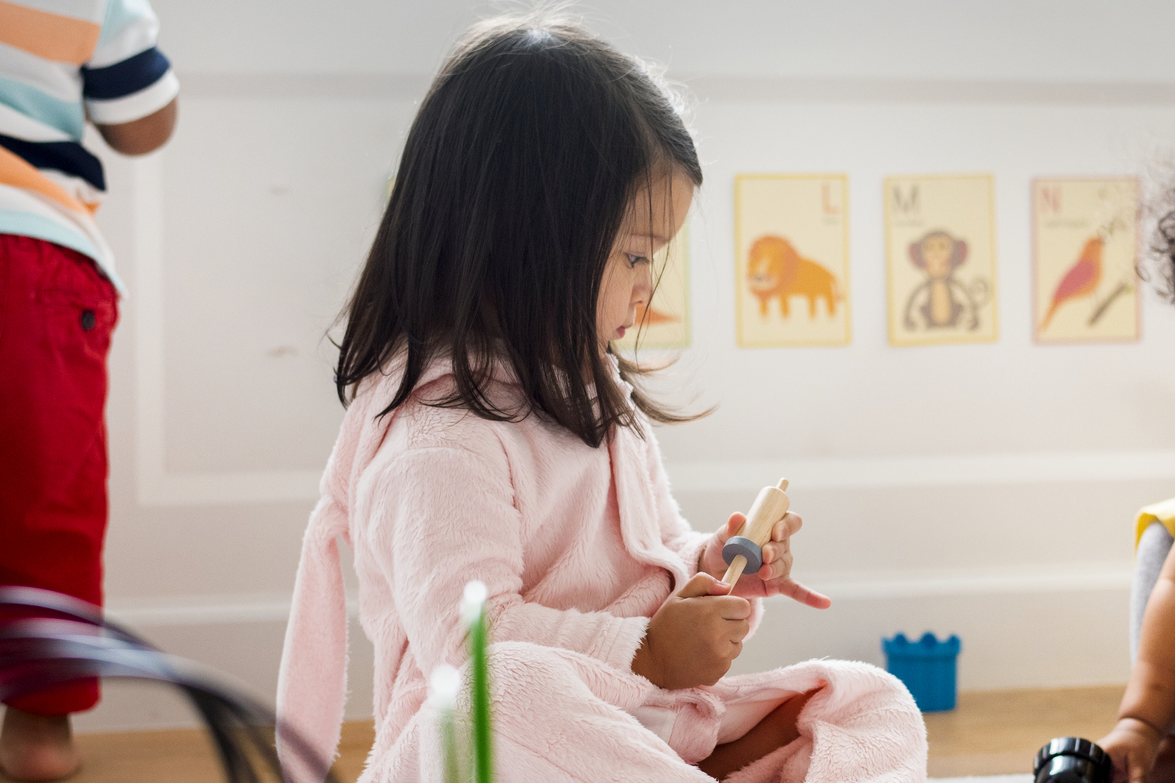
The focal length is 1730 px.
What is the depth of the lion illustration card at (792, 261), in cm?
183.0
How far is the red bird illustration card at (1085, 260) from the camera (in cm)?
189.2
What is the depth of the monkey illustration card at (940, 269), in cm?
186.3
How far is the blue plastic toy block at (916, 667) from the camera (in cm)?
177.1
